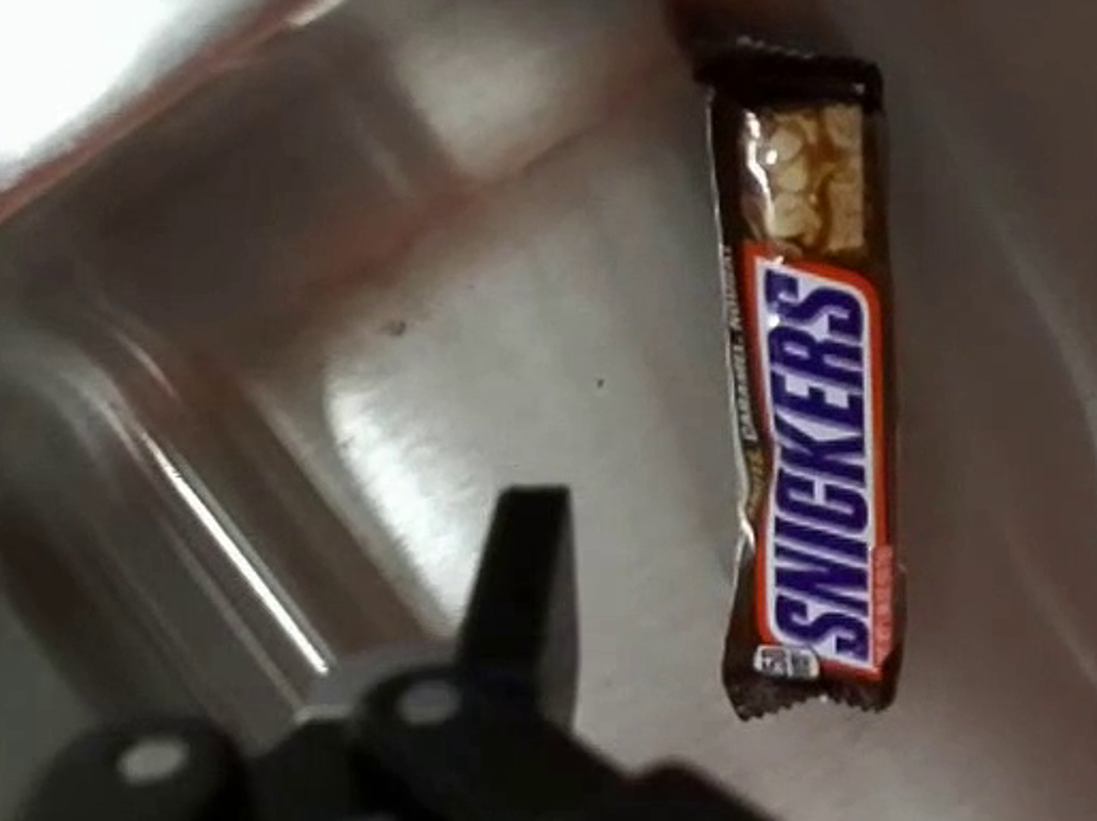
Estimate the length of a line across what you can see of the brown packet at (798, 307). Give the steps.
Actual size ≈ 12.2 cm
Opposite edges: (788, 52), (815, 695)
Apparent size = √((815 − 788)² + (695 − 52)²) = 644 px
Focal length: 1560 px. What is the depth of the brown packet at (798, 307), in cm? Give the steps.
Distance from the camera = focal length × actual size ÷ apparent size = 1560 × 12.2 ÷ 644 = 29.6 cm
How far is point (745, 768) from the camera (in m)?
0.329
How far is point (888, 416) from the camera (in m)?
0.288
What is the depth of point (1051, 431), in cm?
31.3
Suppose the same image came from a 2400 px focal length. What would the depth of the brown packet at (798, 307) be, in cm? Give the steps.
Distance from the camera = focal length × actual size ÷ apparent size = 2400 × 12.2 ÷ 644 = 45.5 cm
